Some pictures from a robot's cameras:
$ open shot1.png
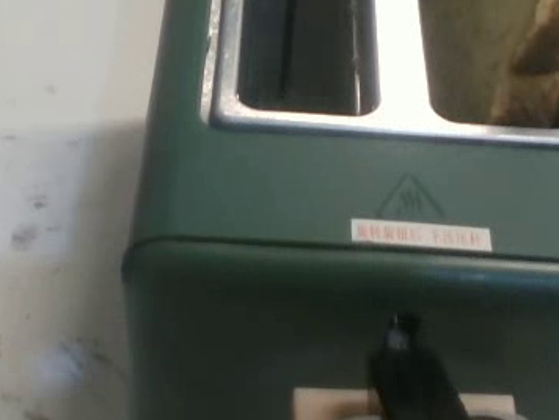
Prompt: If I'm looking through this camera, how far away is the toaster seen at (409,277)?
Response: about 8.0 inches

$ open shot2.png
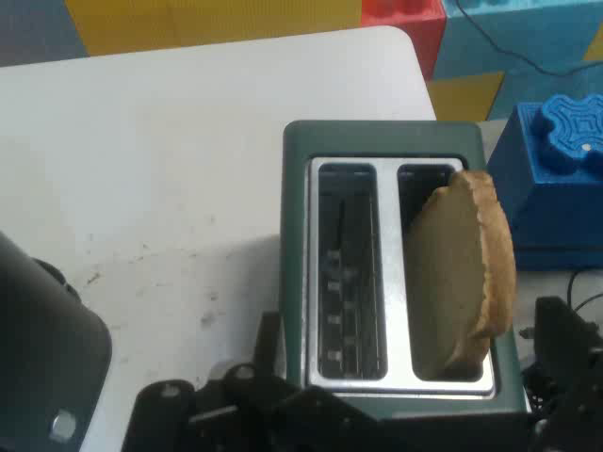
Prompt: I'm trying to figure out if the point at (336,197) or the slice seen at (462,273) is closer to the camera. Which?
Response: the slice seen at (462,273)

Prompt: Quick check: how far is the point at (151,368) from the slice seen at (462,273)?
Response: about 10.7 inches

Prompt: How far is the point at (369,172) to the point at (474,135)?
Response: about 2.8 inches

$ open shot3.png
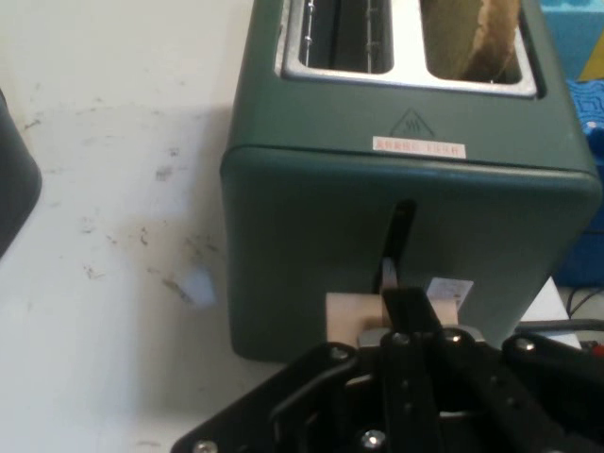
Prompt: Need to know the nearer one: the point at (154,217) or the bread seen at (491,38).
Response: the bread seen at (491,38)

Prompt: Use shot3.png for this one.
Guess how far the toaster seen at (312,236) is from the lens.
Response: about 8.2 inches

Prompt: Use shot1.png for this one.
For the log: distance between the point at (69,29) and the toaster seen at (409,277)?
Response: about 13.4 inches

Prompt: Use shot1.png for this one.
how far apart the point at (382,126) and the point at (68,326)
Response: about 7.6 inches

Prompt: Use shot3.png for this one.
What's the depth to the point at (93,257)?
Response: about 13.4 inches

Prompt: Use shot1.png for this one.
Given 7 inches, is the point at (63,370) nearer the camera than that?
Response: no

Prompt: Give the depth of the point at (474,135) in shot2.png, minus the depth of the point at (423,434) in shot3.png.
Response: 10.2 inches

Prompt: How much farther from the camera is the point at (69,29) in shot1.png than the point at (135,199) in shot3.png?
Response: 5.0 inches

